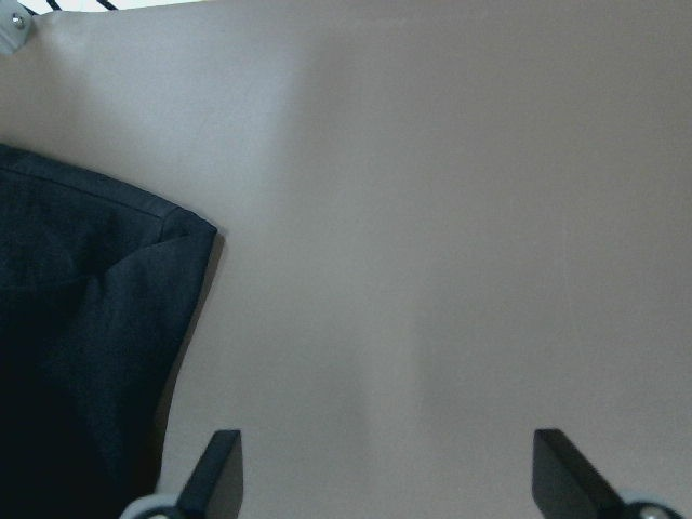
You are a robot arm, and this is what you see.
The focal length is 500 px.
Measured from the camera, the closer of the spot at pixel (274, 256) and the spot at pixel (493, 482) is the spot at pixel (493, 482).
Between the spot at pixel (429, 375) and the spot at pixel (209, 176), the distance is 167 millimetres.
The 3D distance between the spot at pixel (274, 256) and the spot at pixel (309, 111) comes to 93 millimetres.
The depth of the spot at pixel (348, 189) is 277 millimetres.
